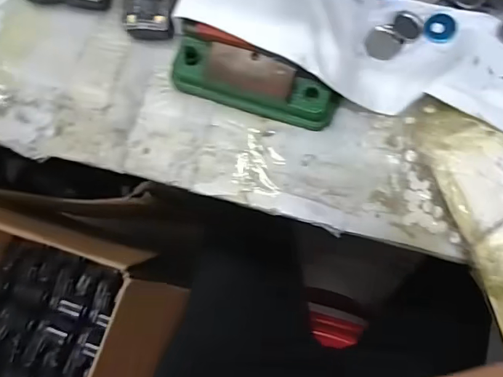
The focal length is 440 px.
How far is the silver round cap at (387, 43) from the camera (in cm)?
41.9
